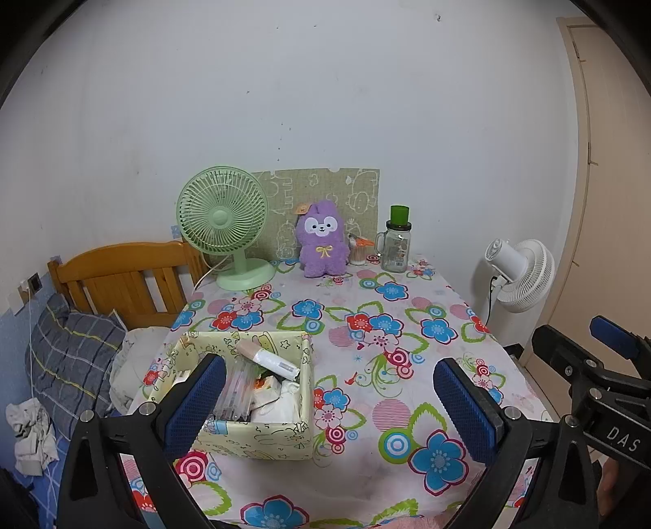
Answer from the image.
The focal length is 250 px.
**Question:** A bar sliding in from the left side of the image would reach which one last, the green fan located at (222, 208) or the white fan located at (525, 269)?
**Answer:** the white fan

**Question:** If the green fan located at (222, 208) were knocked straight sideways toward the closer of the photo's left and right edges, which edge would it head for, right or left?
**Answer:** left

